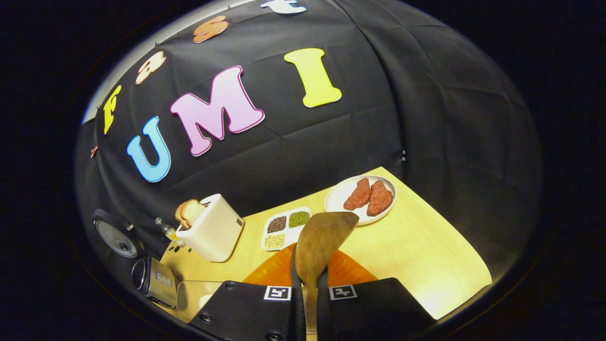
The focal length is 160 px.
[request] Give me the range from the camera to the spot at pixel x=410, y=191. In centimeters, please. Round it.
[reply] 36 centimeters
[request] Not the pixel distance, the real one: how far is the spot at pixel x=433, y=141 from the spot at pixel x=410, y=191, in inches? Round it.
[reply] 17 inches
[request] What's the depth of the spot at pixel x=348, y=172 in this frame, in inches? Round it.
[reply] 28 inches
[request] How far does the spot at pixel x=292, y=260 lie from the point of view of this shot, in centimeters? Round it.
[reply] 10 centimeters
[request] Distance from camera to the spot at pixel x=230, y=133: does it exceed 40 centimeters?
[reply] yes
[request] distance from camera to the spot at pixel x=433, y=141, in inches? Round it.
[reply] 21 inches
